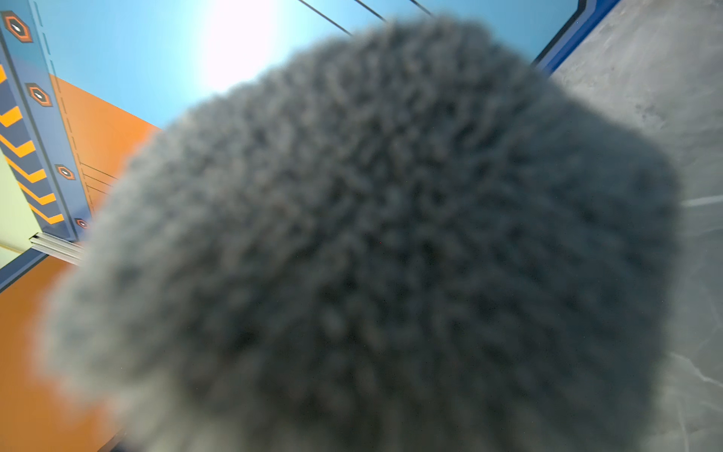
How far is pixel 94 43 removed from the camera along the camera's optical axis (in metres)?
0.446

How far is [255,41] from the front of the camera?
1.346ft

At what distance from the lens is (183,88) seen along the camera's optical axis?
0.477 m

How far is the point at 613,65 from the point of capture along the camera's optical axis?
269 millimetres

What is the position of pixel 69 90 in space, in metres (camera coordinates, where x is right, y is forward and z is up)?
(-0.575, 0.512, 0.245)

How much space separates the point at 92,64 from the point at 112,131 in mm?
132

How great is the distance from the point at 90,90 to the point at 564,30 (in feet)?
2.730

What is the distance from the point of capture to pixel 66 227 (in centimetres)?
78.2

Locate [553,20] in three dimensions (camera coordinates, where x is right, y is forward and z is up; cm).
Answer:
(27.4, 34.7, 25.5)

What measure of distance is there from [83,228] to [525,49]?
1.208m

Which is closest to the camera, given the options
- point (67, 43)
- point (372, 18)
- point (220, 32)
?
point (372, 18)

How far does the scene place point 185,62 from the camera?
1.461 feet

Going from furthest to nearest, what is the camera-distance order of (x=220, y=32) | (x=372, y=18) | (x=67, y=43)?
(x=67, y=43)
(x=220, y=32)
(x=372, y=18)

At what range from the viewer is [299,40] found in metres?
0.402

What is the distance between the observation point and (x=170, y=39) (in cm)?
42.5

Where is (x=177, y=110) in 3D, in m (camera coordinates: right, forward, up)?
(-0.353, 0.510, 0.206)

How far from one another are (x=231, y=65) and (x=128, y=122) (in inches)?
11.58

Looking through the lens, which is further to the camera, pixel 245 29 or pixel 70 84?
pixel 70 84

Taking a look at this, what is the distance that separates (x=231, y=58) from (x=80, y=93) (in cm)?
35.5

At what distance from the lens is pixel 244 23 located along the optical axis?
39.6 cm

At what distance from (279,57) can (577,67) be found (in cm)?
42.3

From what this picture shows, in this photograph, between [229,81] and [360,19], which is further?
[229,81]
